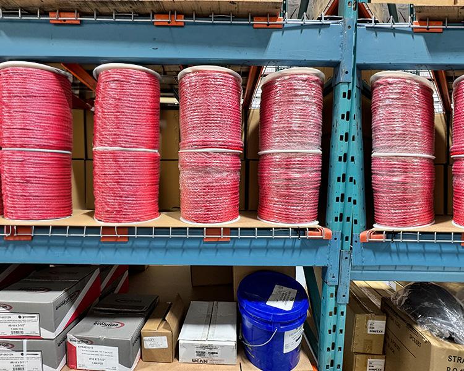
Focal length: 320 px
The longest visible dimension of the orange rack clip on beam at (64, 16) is 0.1m.
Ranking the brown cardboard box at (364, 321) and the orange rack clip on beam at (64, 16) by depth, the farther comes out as the brown cardboard box.
